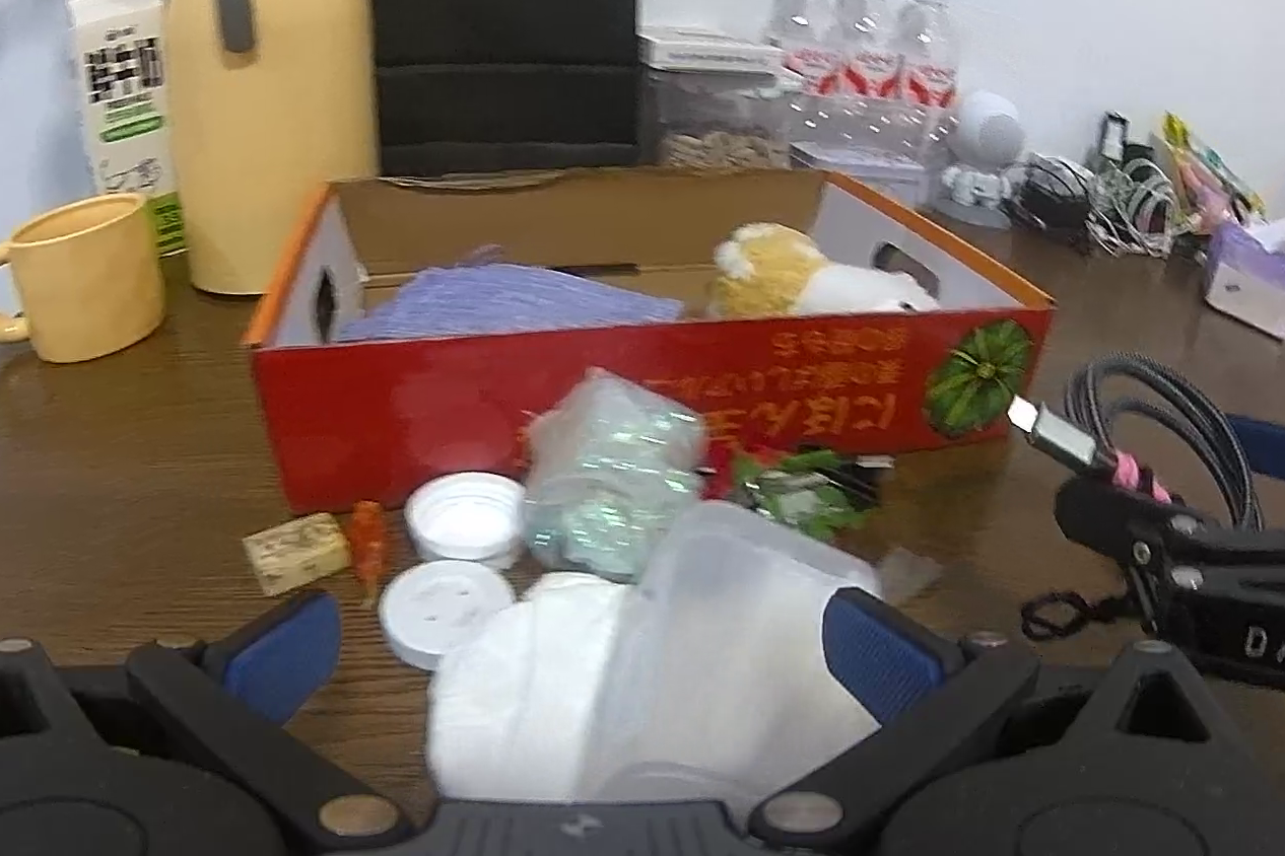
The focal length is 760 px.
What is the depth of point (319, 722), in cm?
19.1
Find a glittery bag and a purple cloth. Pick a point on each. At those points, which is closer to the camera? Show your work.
Glittery bag: pixel (618, 482), depth ≈ 20.9 cm
Purple cloth: pixel (505, 303), depth ≈ 34.3 cm
Comparison: 20.9 < 34.3
Closer to the camera: glittery bag
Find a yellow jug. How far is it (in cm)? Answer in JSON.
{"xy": [267, 65], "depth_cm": 37.6}
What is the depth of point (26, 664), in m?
0.073
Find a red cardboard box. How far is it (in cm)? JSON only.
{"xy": [435, 407], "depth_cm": 25.0}
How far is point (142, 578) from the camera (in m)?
0.234
